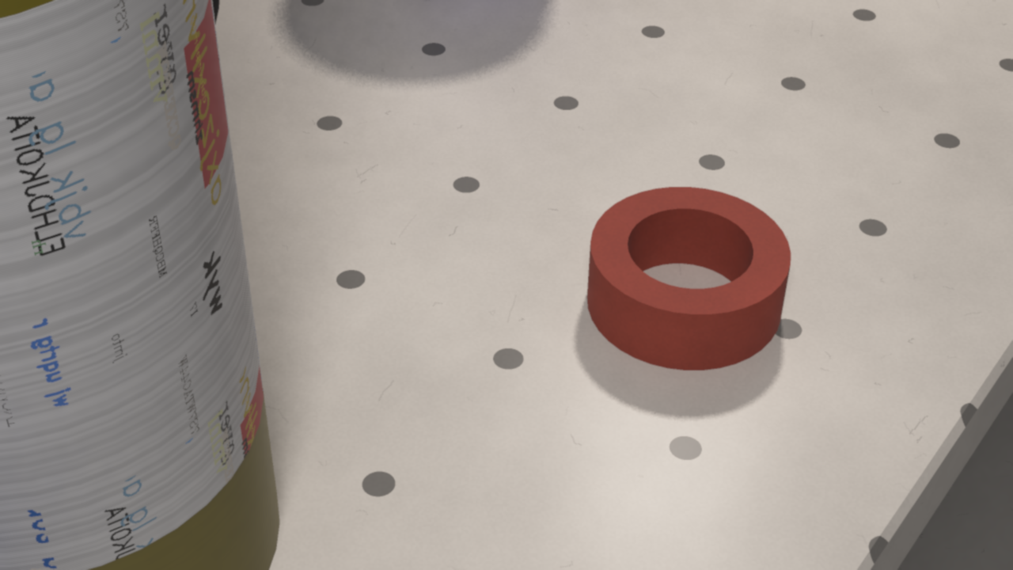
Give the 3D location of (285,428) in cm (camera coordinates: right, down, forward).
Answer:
(-5.3, 3.4, 36.2)

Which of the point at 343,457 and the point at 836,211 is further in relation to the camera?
the point at 836,211

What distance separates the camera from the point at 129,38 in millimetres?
224

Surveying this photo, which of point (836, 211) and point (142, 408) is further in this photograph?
point (836, 211)

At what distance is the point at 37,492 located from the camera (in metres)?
0.26

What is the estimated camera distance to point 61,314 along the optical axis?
0.792 ft

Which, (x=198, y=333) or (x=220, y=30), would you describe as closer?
(x=198, y=333)

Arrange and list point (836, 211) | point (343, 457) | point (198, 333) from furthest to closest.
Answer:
point (836, 211), point (343, 457), point (198, 333)

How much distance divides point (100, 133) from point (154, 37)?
1.7cm

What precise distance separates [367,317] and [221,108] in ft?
0.45

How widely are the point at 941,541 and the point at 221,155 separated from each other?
995 millimetres

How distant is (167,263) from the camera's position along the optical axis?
0.828 ft

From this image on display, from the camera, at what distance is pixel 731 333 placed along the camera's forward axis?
0.37 meters

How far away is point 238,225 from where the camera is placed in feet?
0.92

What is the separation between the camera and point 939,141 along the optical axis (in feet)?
1.49

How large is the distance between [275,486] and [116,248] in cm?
10.4

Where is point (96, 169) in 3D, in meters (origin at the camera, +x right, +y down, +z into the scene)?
(-0.063, -0.018, 0.230)

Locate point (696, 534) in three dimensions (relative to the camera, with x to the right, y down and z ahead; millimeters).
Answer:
(43, 56, 339)

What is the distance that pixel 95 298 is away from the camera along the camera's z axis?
24.4 centimetres

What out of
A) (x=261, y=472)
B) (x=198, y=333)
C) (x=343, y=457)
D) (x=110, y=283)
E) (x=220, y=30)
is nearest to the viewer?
(x=110, y=283)

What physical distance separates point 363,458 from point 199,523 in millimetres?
68

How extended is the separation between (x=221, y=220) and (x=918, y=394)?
0.621 ft

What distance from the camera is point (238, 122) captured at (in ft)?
1.50
